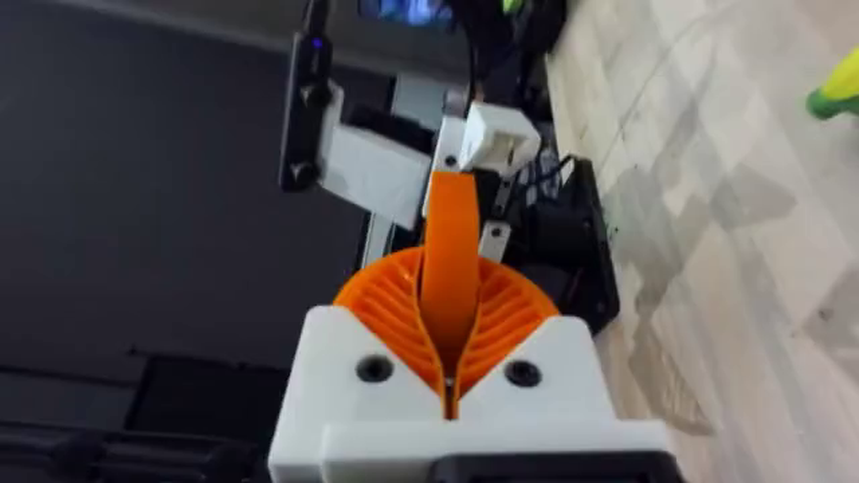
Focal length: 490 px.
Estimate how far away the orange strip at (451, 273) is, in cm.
17.5
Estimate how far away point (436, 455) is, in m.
0.11
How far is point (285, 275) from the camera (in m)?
2.29
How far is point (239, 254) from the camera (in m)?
2.30
